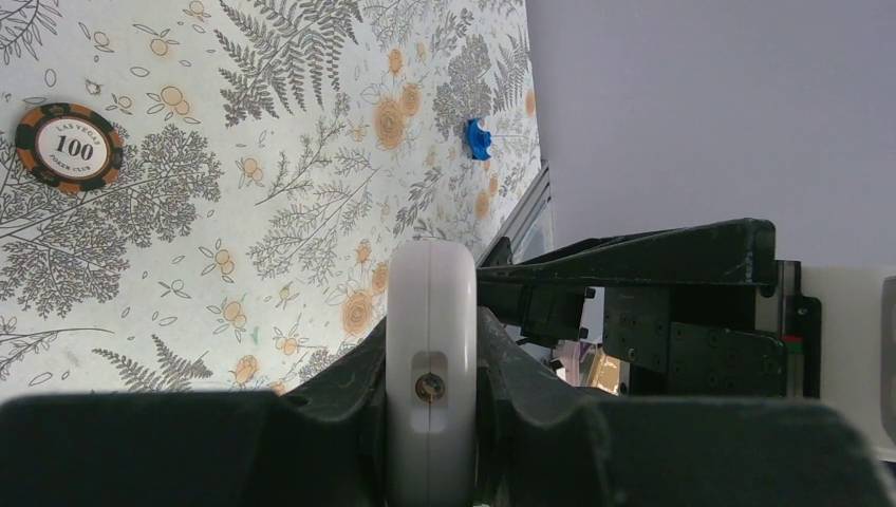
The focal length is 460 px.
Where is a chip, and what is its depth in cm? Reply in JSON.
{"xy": [70, 150], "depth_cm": 20.6}
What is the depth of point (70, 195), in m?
0.211
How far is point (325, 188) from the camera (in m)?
0.353
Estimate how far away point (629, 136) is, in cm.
72.0
